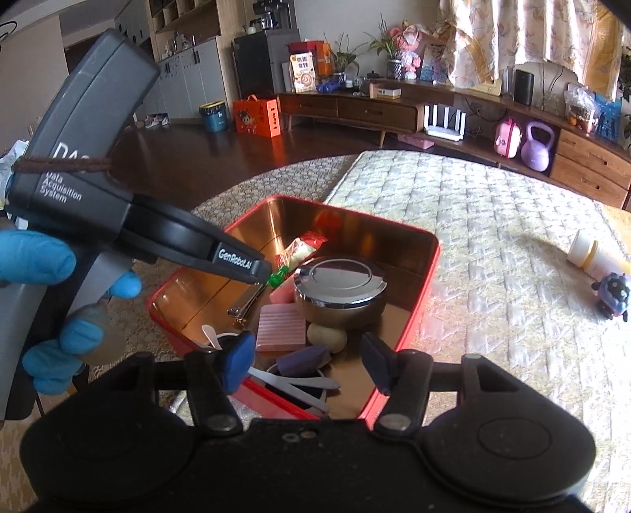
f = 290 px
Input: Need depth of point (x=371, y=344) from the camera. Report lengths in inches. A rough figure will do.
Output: 4 in
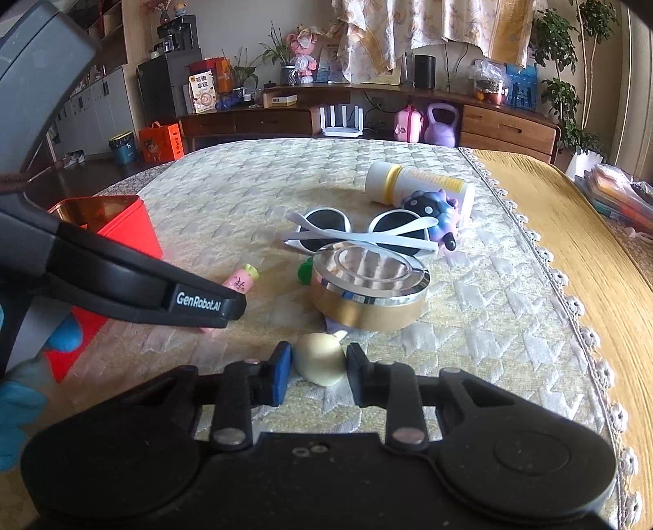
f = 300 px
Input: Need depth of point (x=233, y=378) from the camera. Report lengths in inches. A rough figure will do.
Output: 3 in
